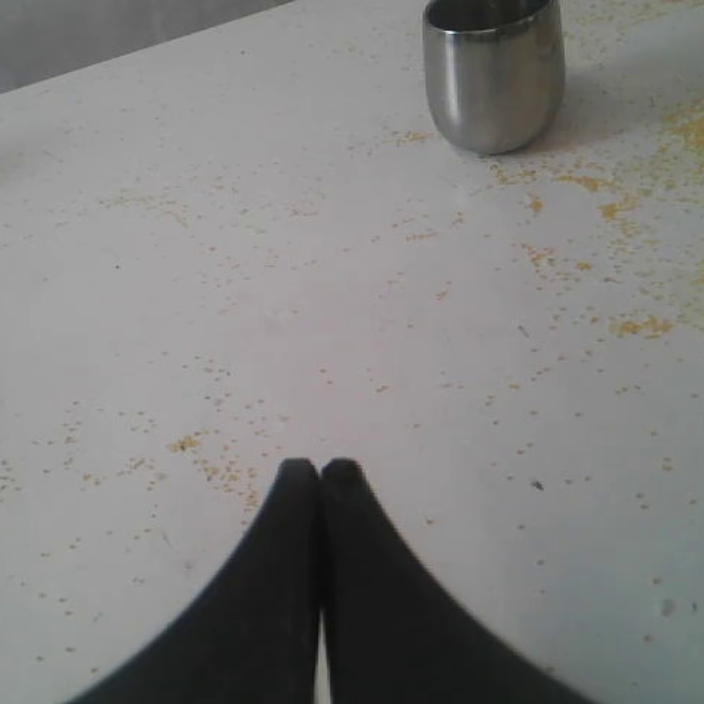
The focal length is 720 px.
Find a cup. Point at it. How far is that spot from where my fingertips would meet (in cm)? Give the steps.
Where the fingertips would meet: at (318, 512), depth ≈ 12.0 cm
Cup: at (495, 52), depth ≈ 35.7 cm
Ahead = object depth - fingertip depth = 35.7 - 12.0 = 23.7 cm
Right of the fingertips ≈ 9.0 cm
Down from the fingertips ≈ -16.3 cm
Straight-line distance = √(ahead² + right² + down²) = √(23.7² + 9.0² + (-16.3)²) = 30.1 cm
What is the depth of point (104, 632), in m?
0.25
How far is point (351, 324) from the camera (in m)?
0.34
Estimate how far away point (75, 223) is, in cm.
47.3
